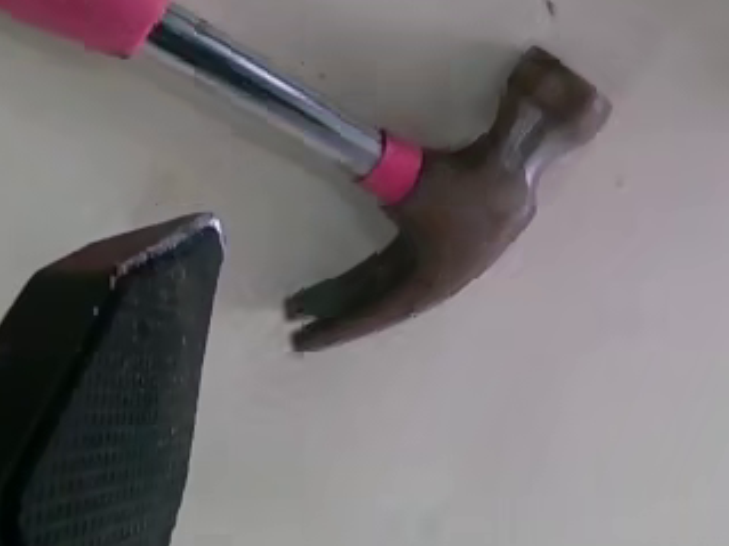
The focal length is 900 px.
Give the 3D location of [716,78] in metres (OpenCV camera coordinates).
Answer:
(0.071, -0.039, 0.172)

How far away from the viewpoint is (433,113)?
0.538ft

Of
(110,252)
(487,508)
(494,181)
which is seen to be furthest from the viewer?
(487,508)

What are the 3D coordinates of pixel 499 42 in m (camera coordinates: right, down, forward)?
(0.025, -0.042, 0.160)

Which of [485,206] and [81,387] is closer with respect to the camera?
[81,387]

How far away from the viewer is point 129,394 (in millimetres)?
76

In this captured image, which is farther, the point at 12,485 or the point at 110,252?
the point at 110,252

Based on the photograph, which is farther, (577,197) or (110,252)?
(577,197)

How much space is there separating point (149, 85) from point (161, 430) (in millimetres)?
81

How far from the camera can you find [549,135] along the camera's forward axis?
161 millimetres

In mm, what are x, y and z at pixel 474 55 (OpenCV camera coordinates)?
(20, -40, 160)

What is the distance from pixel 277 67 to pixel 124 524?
94 millimetres

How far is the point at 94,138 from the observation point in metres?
0.152

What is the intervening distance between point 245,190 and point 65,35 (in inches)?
1.63

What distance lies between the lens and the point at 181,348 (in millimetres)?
91

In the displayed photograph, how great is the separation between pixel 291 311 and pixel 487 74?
59 mm

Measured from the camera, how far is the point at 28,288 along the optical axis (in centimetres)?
7.6

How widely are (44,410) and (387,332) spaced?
0.408 ft

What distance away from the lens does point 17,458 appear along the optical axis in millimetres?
61

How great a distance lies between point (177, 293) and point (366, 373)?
0.341 feet

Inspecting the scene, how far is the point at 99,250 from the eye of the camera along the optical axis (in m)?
0.085

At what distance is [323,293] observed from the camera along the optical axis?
177 millimetres

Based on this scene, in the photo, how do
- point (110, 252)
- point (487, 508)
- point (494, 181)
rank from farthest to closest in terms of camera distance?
1. point (487, 508)
2. point (494, 181)
3. point (110, 252)
